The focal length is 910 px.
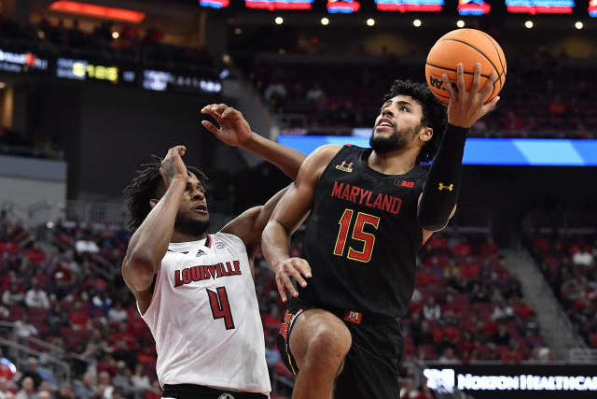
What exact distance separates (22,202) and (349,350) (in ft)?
69.9

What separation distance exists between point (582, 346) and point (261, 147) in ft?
54.1

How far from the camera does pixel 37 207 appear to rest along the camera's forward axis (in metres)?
24.1

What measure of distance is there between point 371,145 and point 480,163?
20530mm

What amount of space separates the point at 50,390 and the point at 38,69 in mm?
14720

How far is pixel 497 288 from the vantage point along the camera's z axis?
72.1 feet

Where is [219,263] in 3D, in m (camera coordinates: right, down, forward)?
(-0.48, 0.39, 5.57)

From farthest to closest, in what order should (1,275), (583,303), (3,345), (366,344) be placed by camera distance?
(583,303) → (1,275) → (3,345) → (366,344)

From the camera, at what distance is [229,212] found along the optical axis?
86.5ft

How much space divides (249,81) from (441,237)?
8059mm

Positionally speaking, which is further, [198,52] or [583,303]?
[198,52]

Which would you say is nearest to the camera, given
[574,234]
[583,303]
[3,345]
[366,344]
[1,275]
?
[366,344]

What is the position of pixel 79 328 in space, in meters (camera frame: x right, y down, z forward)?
(-3.85, 2.27, 15.96)

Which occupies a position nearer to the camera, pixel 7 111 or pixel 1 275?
pixel 1 275

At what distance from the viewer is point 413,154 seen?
520 cm

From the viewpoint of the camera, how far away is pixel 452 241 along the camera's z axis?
25203 millimetres

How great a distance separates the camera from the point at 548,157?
25312 millimetres

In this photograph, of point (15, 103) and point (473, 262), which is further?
point (15, 103)

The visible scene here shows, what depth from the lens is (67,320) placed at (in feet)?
53.4

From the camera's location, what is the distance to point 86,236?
20812 millimetres

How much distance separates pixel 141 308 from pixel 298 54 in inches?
1042

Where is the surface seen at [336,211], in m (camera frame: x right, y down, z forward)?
(0.21, 0.07, 5.02)

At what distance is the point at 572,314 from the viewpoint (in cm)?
2120
